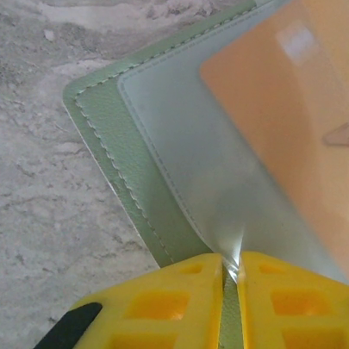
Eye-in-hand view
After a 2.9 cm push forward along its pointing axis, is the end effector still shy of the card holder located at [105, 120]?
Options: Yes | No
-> No
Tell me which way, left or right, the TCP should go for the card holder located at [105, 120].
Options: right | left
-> left
